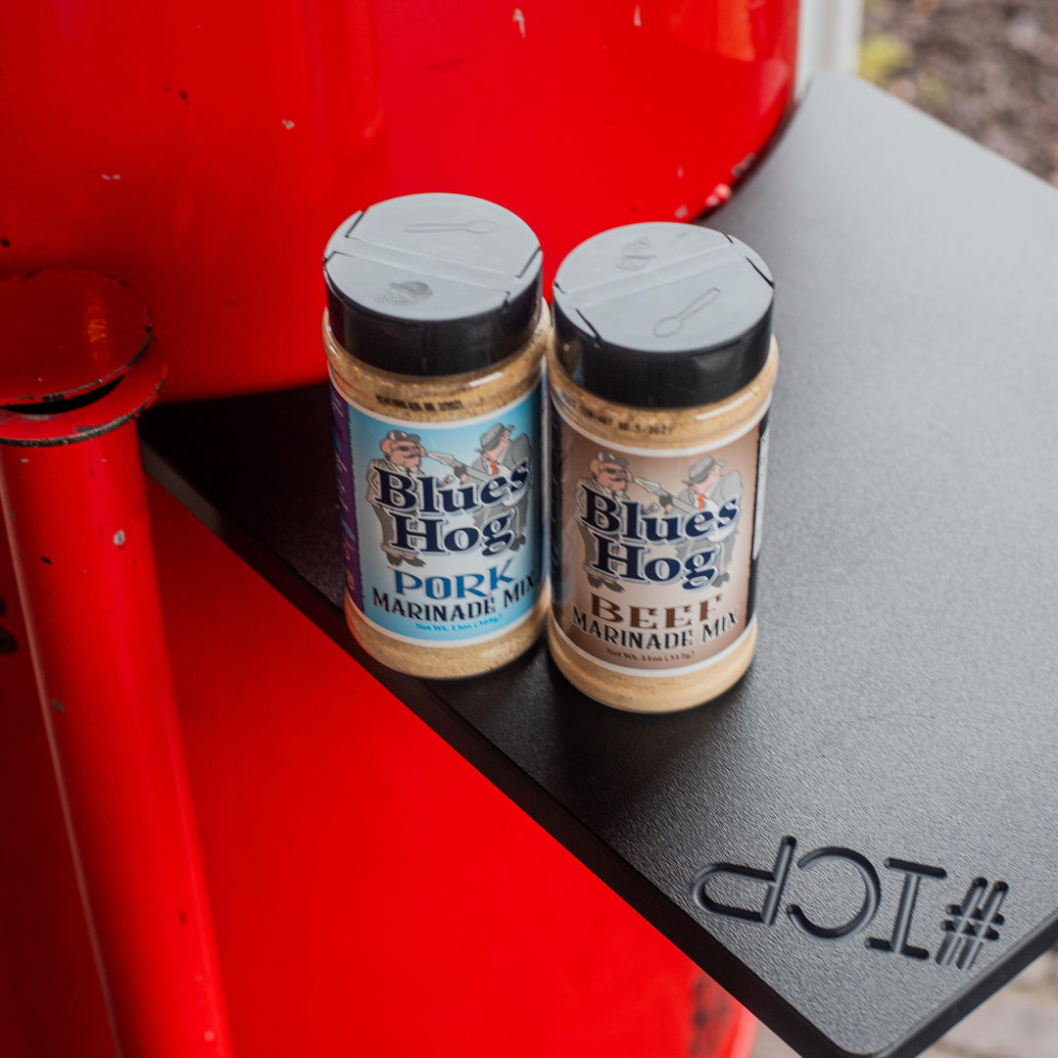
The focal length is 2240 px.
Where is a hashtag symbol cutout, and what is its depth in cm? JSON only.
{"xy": [971, 924], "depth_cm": 68.7}
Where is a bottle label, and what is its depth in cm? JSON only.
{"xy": [655, 547], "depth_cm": 70.1}
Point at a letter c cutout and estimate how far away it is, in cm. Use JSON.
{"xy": [868, 895], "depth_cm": 69.7}
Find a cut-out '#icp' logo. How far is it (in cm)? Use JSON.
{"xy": [913, 890], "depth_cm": 69.7}
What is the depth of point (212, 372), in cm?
86.0
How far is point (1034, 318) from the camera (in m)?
0.918
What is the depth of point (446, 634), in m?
0.742
